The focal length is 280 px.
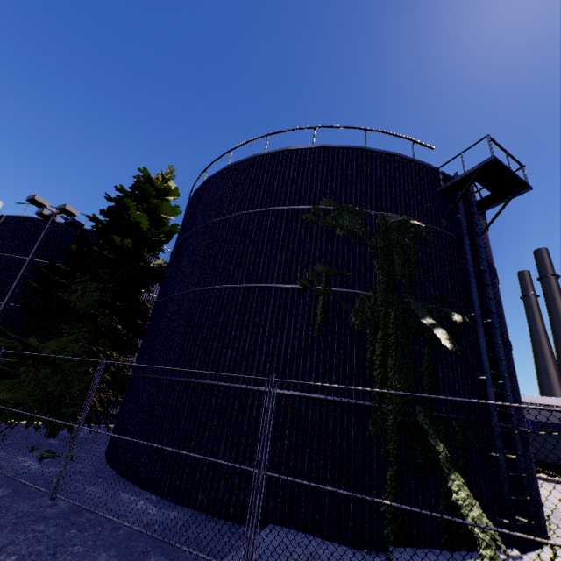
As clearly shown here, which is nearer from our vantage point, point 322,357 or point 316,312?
point 322,357

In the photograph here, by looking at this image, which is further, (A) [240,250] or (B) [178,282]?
(B) [178,282]

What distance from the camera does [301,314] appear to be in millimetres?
8367

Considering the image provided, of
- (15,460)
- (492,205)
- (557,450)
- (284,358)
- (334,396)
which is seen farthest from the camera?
(557,450)

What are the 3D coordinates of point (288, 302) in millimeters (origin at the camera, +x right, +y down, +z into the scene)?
(256, 686, 8609)

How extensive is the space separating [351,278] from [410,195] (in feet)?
14.3

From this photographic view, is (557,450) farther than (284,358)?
Yes

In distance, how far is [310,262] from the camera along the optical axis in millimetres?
9047

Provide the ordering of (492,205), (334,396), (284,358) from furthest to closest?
(492,205), (284,358), (334,396)

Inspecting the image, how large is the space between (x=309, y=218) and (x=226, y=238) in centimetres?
326

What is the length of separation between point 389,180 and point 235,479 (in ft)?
35.2

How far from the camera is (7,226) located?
19266mm

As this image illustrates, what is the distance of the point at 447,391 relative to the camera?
25.7 ft

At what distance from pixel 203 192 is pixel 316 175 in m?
5.84

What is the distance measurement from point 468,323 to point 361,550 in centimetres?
693

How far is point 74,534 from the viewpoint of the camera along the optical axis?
514 centimetres

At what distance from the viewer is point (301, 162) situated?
434 inches

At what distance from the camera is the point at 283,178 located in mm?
10867

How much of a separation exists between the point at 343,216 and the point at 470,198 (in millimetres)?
5925

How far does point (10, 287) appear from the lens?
17469mm

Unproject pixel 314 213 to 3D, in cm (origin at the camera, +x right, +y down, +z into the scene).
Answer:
(119, -236, 985)

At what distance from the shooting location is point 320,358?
7.79 metres

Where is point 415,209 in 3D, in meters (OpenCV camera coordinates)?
(4.89, -2.57, 10.20)
